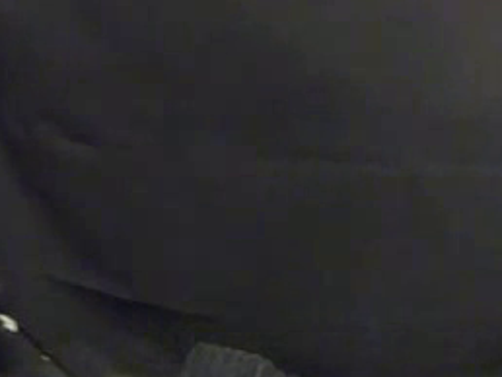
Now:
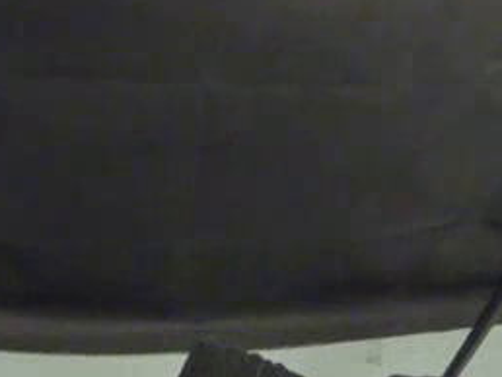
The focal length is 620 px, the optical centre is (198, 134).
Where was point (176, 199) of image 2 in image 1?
[377, 272]
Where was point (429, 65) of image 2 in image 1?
out of view
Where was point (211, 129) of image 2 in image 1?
[417, 205]
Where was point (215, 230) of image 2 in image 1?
[410, 302]
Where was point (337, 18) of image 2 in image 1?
out of view
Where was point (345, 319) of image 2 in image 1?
out of view
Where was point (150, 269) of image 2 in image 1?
[343, 338]
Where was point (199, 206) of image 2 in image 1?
[398, 279]
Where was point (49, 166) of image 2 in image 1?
[258, 239]
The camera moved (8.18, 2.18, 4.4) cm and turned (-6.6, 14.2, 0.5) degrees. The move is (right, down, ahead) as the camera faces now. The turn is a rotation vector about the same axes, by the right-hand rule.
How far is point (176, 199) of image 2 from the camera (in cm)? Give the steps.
Match in image 1: (377, 272)
Lens distortion: too large to triangulate
Estimated depth ≈ 97.8 cm
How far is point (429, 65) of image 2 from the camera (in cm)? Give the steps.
Match in image 1: out of view, so can't triangulate
Estimated depth ≈ 85.9 cm
